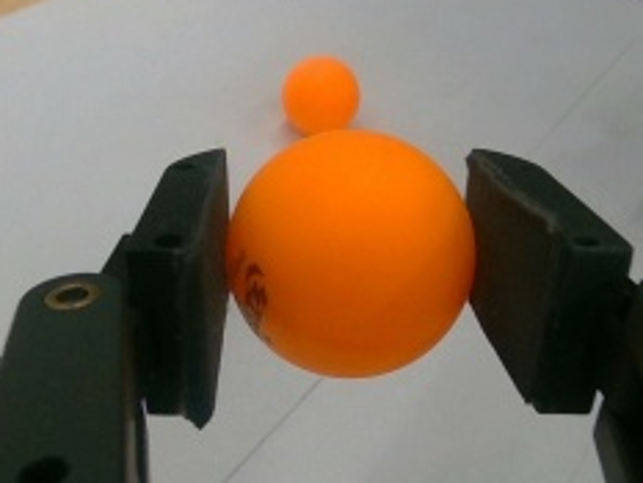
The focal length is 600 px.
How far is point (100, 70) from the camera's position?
339mm

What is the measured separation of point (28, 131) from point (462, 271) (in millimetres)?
271

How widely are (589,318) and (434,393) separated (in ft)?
0.506

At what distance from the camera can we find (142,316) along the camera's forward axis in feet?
0.271

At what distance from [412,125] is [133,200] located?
157 mm

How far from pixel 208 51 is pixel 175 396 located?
31.1 cm

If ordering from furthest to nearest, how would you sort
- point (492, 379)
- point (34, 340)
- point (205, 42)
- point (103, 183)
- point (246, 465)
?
point (205, 42)
point (103, 183)
point (492, 379)
point (246, 465)
point (34, 340)

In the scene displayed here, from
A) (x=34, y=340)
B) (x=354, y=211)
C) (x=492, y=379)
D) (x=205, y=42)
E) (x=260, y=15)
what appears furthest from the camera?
(x=260, y=15)

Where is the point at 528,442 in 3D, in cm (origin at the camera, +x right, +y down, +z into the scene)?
(7.6, 7.5, 22.1)

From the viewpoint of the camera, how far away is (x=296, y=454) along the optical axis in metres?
0.209

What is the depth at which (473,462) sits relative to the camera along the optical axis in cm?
21.4

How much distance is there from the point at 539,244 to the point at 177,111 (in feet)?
0.881

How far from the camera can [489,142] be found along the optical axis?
0.334m

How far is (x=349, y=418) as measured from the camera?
22.0cm

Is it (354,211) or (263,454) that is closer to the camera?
(354,211)

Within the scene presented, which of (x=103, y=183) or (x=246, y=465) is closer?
(x=246, y=465)

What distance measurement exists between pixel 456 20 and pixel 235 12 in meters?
0.151

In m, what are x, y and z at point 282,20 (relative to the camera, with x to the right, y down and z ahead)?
(-0.026, -0.144, 0.393)

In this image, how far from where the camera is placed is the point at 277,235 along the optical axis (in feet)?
0.319

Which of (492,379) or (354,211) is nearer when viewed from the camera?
(354,211)

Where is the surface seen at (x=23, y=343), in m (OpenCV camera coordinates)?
(-0.034, 0.012, 0.067)

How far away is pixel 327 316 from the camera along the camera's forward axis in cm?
9.5

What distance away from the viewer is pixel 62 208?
270 mm
